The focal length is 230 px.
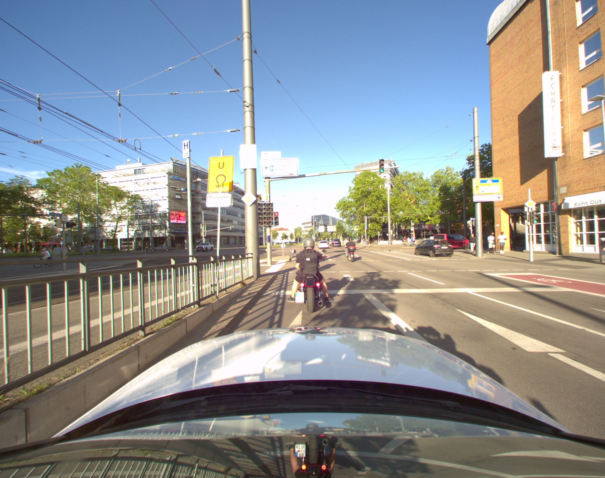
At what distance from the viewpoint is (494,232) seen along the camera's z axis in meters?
18.8

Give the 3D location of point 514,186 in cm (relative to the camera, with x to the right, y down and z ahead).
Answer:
(1789, -436, 1929)

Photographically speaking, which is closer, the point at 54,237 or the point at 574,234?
the point at 574,234

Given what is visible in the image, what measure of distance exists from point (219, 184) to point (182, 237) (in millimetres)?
78066

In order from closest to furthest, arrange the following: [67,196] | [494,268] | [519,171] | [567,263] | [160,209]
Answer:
[494,268] < [567,263] < [519,171] < [67,196] < [160,209]

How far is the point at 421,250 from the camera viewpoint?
20.9 meters

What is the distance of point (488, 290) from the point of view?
21.9ft

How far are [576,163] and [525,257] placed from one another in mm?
6682

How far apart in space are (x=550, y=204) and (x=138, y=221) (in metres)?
83.4

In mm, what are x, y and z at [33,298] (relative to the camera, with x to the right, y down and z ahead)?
(-1971, 431, 1715)

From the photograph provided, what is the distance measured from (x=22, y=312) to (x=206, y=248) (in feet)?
140

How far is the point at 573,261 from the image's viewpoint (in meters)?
12.6

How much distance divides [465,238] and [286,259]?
23944 mm

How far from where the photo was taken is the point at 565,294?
6053mm

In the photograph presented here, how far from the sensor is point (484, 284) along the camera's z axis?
7.54 metres

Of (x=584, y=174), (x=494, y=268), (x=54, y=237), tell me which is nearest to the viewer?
(x=494, y=268)

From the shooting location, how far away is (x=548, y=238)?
2010cm

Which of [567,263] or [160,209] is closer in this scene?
[567,263]

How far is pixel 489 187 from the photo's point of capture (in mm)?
17731

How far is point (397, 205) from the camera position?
6212cm

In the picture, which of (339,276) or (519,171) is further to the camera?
(519,171)

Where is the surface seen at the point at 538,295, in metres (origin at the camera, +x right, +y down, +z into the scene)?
(6.16, 1.46, 5.98)

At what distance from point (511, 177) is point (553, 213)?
433 centimetres
